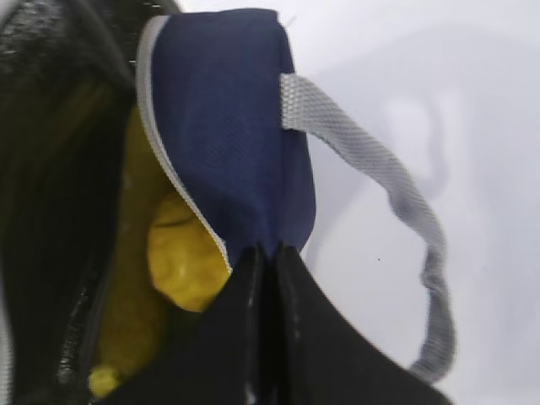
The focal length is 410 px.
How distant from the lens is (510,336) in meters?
0.31

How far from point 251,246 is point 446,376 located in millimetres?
261

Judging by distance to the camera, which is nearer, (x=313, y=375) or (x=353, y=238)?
(x=313, y=375)

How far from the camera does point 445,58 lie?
0.37 metres

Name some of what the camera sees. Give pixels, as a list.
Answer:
- yellow-orange pear (181, 262)

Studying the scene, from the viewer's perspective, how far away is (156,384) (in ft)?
0.20

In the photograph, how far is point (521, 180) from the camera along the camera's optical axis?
0.33m

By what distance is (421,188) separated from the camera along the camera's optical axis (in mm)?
343

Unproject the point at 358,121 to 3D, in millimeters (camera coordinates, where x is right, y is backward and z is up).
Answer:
(76, -368, 59)

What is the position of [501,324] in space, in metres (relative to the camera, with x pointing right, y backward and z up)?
(0.170, -0.308, -0.101)

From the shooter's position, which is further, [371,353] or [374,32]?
[374,32]

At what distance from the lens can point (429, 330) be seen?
0.31 metres

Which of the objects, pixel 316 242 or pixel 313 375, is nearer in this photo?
pixel 313 375

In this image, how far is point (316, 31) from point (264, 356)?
36.0 cm

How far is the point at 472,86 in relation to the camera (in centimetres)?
36.0

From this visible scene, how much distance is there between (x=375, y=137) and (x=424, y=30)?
0.368 feet

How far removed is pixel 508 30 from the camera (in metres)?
0.37

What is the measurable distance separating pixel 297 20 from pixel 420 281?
0.27 metres
